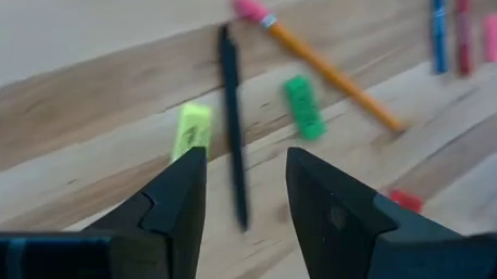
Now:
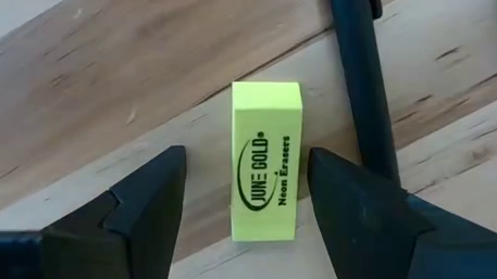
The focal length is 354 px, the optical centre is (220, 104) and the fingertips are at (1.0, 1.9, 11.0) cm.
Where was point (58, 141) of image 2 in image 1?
[89, 121]
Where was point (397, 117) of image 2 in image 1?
[245, 130]
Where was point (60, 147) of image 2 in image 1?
[89, 123]
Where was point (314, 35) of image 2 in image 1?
[214, 89]
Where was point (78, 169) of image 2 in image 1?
[93, 138]
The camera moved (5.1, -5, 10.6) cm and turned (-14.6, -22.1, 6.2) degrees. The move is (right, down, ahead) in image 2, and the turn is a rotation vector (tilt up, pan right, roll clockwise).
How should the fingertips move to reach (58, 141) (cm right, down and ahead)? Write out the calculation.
Match in image 1: (89, 121)
Lens distortion: small
Corrected for the turn = (89, 121) rotated by (14.6, 22.1, -6.2) degrees = (228, 37)
Shift in x = 228 − 58 = 170 px
Pixels from centre = 228 − 220 = 8 px
Depth = (focal length × move right − pixels from centre × move ahead) / shift = (354 × 5.1 − 8 × 10.6) / 170 = (1805.4 − 84.8) / 170 = 1720.6 / 170 = 10.1 cm
Right of the camera = (x − centre x) × depth / focal length = (58 − 220) × 10.1 / 354 = -4.6 cm
Down from the camera = (y − centre y) × depth / focal length = (141 − 104) × 10.1 / 354 = 1.1 cm
Offset = (right, down, depth) − fingertips = (-4.6, 1.1, 10.1) − (1.0, 1.9, 11.0) = (-5.6, -0.8, -0.9) cm
Between the fingers? no
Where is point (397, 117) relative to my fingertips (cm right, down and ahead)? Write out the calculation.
Match in image 1: (245, 130)
Lens distortion: small
Corrected for the turn = (245, 130) rotated by (14.6, 22.1, -6.2) degrees = (394, 24)
Shift in y = 24 − 117 = -93 px
Pixels from centre = 24 − 104 = -80 px
Depth = (focal length × move down − pixels from centre × move ahead) / shift = (354 × (-5) − (-80) × 10.6) / (-93) = (-1770 − (-848)) / (-93) = -922 / (-93) = 9.9 cm
Right of the camera = (x − centre x) × depth / focal length = (397 − 220) × 9.9 / 354 = 5.0 cm
Down from the camera = (y − centre y) × depth / focal length = (117 − 104) × 9.9 / 354 = 0.4 cm
Offset = (right, down, depth) − fingertips = (5.0, 0.4, 9.9) − (1.0, 1.9, 11.0) = (4.0, -1.5, -1.1) cm
Between the fingers? maybe
